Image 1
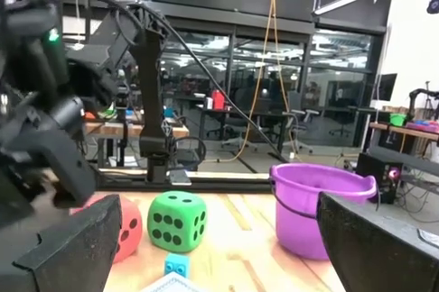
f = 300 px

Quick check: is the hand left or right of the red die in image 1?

right

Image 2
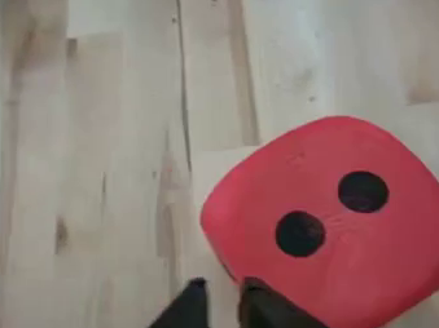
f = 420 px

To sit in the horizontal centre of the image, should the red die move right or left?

left

